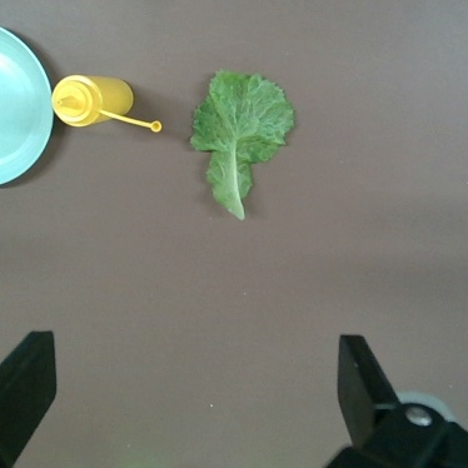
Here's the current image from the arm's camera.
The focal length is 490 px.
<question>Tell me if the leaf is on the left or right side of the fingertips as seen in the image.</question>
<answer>right</answer>
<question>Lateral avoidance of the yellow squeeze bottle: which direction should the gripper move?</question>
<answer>right</answer>
